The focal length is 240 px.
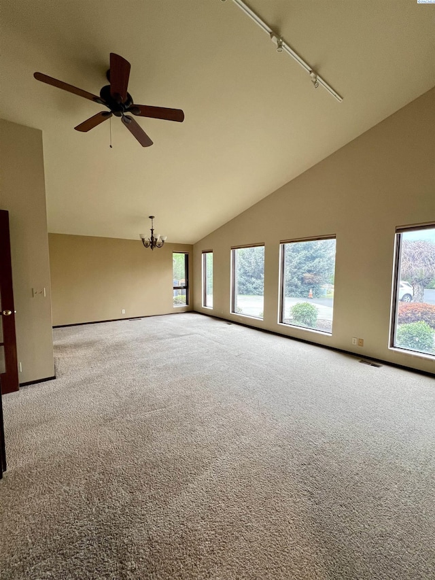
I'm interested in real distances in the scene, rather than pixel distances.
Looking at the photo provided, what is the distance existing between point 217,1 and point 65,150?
2571mm

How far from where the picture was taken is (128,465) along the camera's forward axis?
180 cm

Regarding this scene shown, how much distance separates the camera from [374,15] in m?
2.22

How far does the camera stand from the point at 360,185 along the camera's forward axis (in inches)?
154

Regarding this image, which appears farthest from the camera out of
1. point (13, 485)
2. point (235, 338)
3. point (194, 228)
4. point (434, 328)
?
point (194, 228)

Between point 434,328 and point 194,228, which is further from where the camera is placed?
point 194,228

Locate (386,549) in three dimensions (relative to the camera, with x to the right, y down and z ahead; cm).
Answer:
(87, 134, 126)

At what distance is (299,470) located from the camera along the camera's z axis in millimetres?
1748

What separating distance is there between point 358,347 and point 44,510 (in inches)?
170

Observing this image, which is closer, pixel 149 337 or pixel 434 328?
pixel 434 328

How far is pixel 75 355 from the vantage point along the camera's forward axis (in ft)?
13.7

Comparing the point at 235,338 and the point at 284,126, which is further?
the point at 235,338

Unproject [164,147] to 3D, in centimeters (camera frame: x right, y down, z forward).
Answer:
(-77, -210, 358)

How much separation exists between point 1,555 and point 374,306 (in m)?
4.56

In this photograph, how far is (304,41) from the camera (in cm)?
239

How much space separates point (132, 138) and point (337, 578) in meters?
4.39

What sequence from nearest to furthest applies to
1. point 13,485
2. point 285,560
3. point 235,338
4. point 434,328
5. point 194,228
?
point 285,560
point 13,485
point 434,328
point 235,338
point 194,228

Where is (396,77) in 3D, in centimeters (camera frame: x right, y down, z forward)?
(213, -253, 289)

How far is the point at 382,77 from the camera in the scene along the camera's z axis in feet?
9.43

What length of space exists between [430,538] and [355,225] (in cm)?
379

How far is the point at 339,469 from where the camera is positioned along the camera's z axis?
177 centimetres

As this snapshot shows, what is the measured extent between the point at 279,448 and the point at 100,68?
3.79 metres

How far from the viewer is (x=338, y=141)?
396 centimetres
